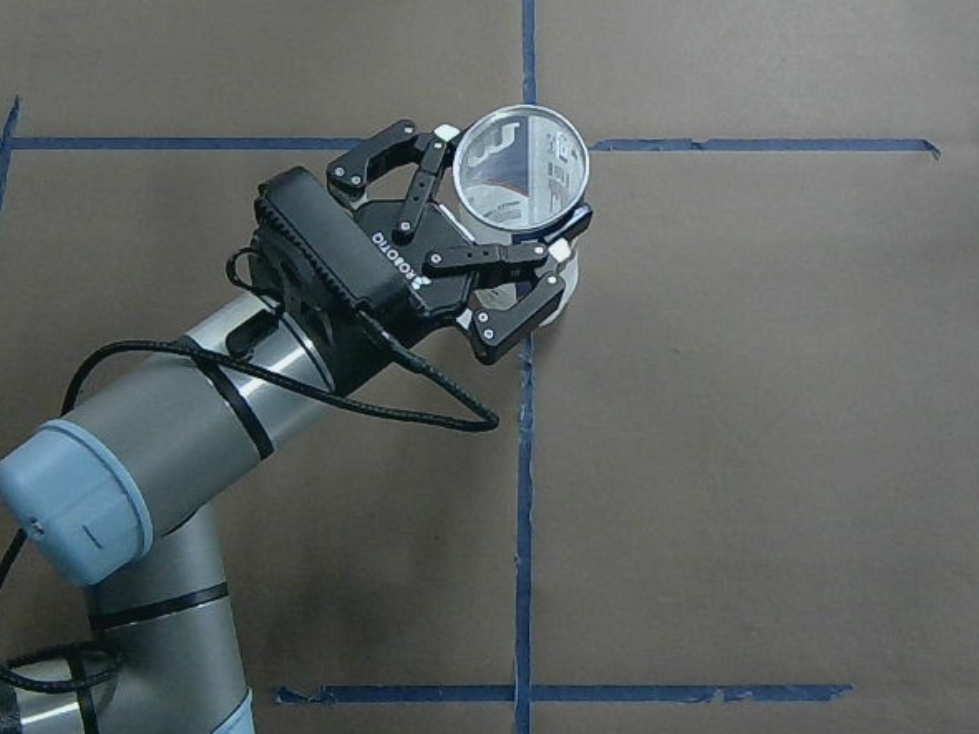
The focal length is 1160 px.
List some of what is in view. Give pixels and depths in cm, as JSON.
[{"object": "white tennis ball can", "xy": [518, 168], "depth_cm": 74.2}]
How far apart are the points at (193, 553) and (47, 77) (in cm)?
46.0
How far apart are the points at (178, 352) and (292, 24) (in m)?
0.442
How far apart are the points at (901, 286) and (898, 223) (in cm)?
5.1
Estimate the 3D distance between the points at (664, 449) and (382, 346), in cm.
28.5
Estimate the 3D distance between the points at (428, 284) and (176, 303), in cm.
31.2
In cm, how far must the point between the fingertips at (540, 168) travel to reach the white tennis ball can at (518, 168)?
6.7
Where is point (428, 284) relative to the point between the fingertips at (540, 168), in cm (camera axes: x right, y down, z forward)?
-5.9, 6.8, -5.5
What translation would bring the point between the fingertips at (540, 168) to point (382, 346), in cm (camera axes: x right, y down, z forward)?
-8.0, 9.9, -7.9
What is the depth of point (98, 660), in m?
0.613
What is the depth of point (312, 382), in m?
0.578
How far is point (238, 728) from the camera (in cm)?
63.3
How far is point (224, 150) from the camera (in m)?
0.896
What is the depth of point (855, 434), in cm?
81.9
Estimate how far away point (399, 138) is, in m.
0.656
